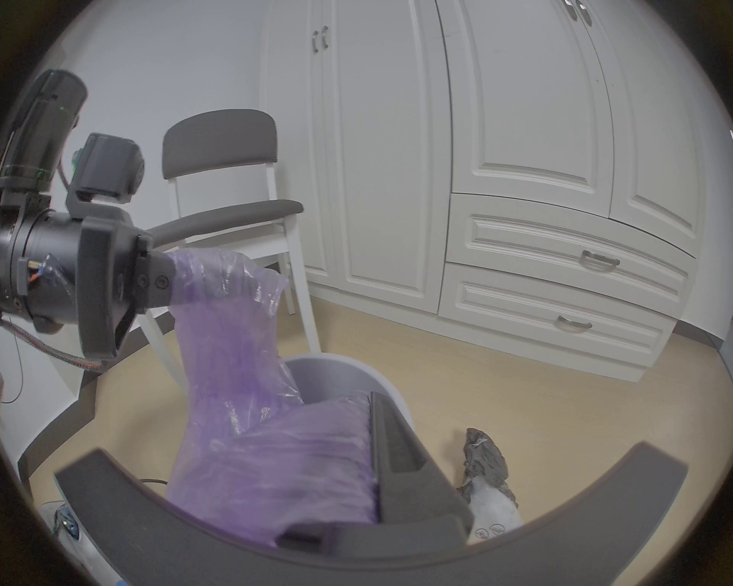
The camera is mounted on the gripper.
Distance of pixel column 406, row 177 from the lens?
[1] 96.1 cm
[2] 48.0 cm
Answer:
2
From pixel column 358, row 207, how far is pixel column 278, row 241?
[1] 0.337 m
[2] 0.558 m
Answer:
1
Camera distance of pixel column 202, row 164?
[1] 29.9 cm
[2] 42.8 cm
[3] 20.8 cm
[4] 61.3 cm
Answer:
2
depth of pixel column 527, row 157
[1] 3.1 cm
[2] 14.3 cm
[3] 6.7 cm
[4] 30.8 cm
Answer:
4
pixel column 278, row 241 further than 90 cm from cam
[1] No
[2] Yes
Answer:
1
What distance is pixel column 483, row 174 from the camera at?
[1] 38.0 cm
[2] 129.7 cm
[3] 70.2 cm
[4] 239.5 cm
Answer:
1
